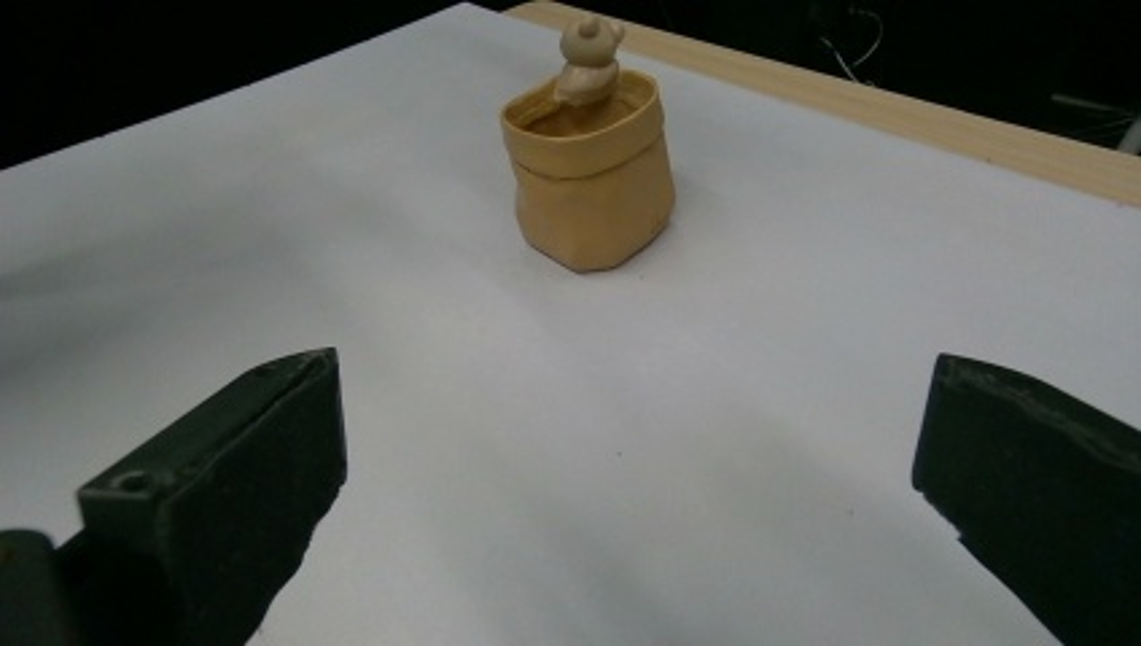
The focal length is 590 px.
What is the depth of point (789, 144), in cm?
36.6
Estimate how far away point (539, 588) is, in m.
0.20
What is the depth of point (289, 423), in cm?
7.3
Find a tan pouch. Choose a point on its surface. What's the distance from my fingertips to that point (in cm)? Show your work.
Where the fingertips would meet: at (615, 356), depth ≈ 11.2 cm
Tan pouch: at (587, 149), depth ≈ 25.3 cm
Forward = object depth - fingertip depth = 25.3 - 11.2 = 14.1 cm
Right of the fingertips ≈ -0.1 cm
Down from the fingertips ≈ -8.1 cm
Total distance = √(forward² + right² + down²) = √(14.1² + (-0.1)² + (-8.1)²) = 16.3 cm
